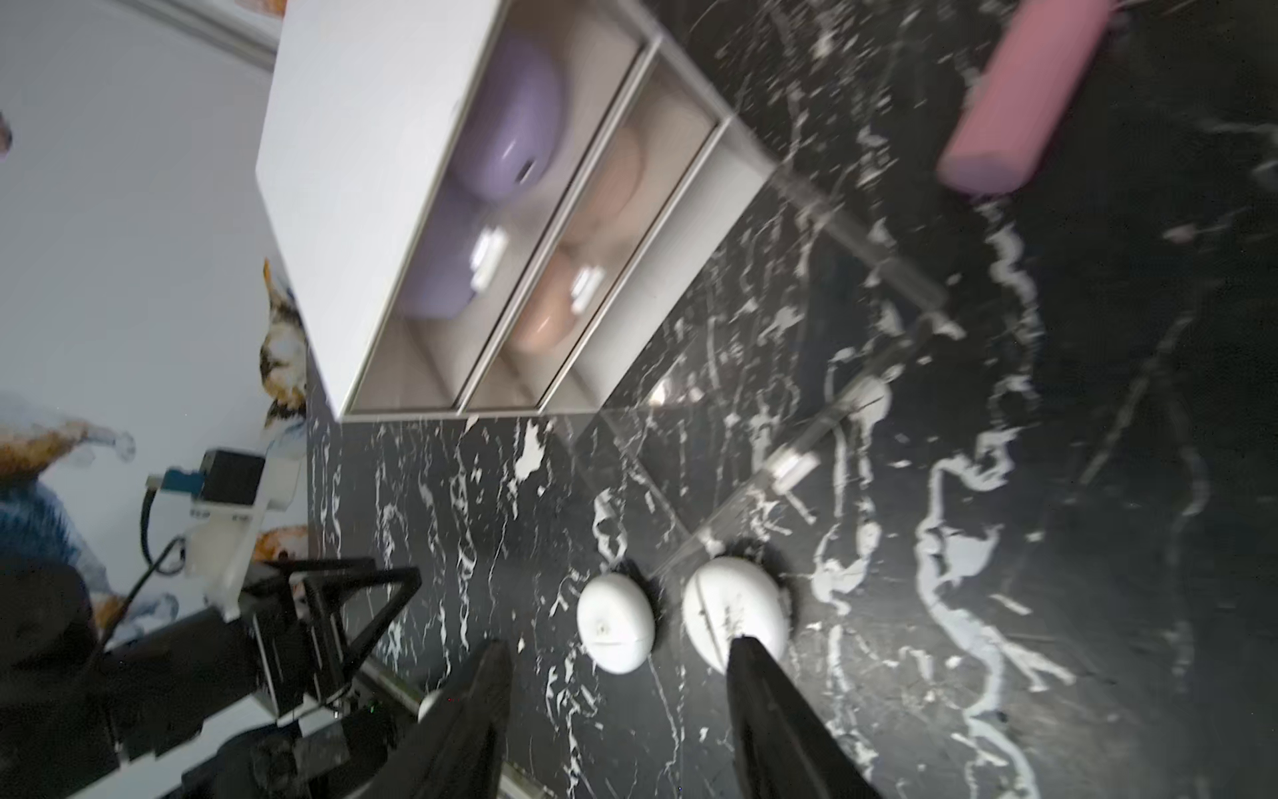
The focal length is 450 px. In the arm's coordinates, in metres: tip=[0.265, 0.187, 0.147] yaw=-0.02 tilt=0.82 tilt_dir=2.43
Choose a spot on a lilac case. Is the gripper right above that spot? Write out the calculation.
Lilac case: at (508, 142)
Where the gripper would land: (814, 533)
Offset right in the picture: about -0.060 m
Offset up in the picture: about 0.130 m
Picture right, in the arm's axes = (cos(yaw), sin(yaw)) = (cos(-0.02), sin(-0.02)) = (1.000, -0.020)
Picture up, in the arm's axes = (-sin(yaw), cos(yaw)) = (0.020, 1.000)
Move = offset right * picture right + offset up * picture up = -0.060 * (1.000, -0.020) + 0.130 * (0.020, 1.000) = (-0.057, 0.131) m
Target = tip + move = (0.265, 0.187) + (-0.057, 0.131) = (0.208, 0.318) m
Distance to move = sqrt((-0.057)^2 + 0.131^2) = 0.143 m
Lined up (within 0.02 m)? 0.143 >= 0.02, so no
